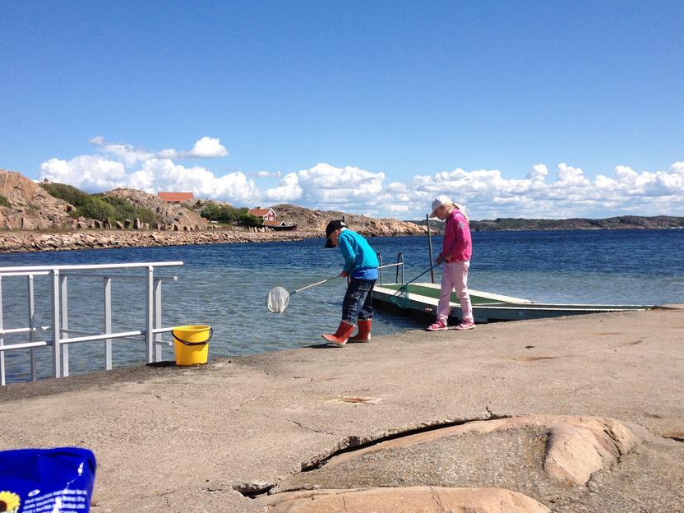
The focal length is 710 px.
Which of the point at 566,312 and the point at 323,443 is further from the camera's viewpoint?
the point at 566,312

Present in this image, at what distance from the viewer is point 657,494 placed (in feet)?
12.3

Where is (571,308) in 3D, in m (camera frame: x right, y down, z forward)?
(4.60, 1.05, 14.11)

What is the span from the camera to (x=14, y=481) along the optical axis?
2360 mm

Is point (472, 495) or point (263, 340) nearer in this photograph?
point (472, 495)

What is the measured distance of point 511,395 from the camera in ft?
19.6

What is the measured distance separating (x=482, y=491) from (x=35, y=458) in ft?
6.97

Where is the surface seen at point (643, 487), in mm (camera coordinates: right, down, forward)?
(1654, 1271, 3840)

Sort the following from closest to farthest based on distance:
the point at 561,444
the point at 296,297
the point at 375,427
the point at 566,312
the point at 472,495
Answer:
the point at 472,495, the point at 561,444, the point at 375,427, the point at 566,312, the point at 296,297

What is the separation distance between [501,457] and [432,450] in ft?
1.38

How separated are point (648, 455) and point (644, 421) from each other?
81 centimetres

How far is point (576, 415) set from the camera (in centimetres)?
504

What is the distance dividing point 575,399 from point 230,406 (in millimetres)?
2856

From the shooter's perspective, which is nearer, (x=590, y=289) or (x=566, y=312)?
(x=566, y=312)

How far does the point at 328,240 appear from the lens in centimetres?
931

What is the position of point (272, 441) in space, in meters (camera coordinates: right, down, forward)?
(-0.48, 1.29, 4.96)

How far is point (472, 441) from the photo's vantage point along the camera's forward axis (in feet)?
14.5

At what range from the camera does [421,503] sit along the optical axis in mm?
3422

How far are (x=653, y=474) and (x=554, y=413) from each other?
1.32 metres

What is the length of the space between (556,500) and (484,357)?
14.3ft

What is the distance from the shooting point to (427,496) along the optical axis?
11.5 ft

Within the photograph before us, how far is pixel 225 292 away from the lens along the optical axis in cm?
2746

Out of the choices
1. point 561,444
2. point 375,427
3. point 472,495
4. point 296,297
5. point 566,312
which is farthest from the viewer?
point 296,297
